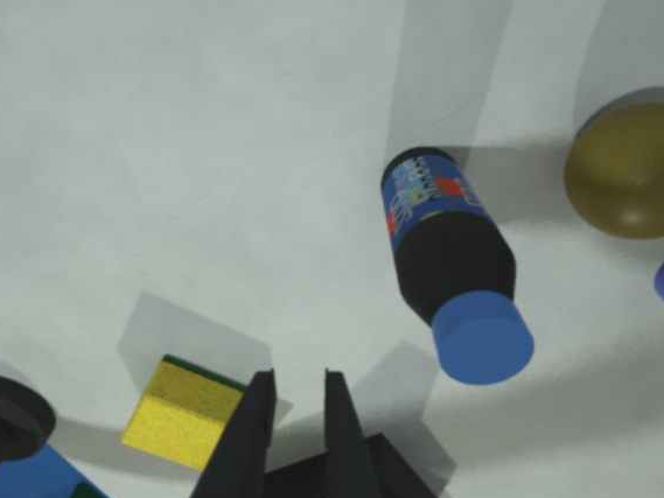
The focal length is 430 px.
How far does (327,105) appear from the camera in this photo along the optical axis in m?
0.232

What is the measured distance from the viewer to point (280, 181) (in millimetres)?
256

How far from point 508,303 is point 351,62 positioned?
0.482ft

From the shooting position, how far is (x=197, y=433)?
1.040 ft

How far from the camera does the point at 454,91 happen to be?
0.745 ft

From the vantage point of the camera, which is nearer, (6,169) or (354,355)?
(6,169)

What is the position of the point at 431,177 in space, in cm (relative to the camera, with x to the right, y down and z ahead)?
(4.7, -3.4, 20.4)

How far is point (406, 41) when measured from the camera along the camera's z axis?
8.47 inches

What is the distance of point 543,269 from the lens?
11.22 inches

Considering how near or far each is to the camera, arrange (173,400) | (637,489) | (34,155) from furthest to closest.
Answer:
(637,489), (173,400), (34,155)

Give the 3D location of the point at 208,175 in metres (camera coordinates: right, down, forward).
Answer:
(-0.073, -0.044, 0.255)

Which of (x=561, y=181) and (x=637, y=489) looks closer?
(x=561, y=181)

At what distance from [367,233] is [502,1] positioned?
0.141 m

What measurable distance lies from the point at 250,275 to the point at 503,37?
0.202 m

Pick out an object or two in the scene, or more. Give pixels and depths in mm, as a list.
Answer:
- box [306, 486]: 374 mm
- sponge [182, 413]: 306 mm
- bottle [454, 267]: 153 mm
- ball [638, 170]: 187 mm

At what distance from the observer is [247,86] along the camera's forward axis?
228 millimetres

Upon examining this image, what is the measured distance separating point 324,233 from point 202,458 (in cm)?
20.3

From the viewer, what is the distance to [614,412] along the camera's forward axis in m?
0.356
